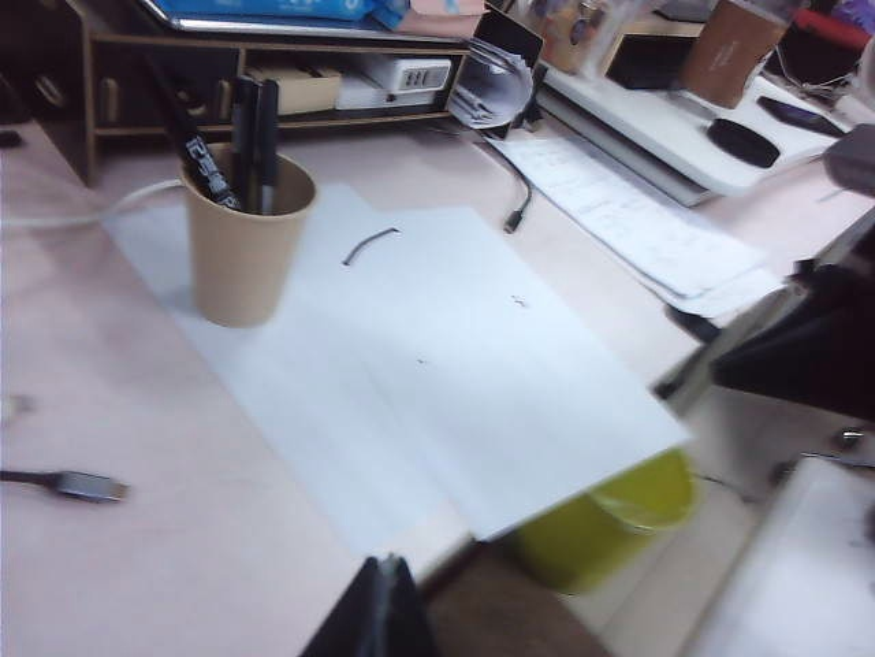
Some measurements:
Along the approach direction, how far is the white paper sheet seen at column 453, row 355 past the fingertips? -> 12.4 in
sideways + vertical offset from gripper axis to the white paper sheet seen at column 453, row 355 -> 0.4 in to the right and 6.0 in down
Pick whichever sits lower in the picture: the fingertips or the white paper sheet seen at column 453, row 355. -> the fingertips
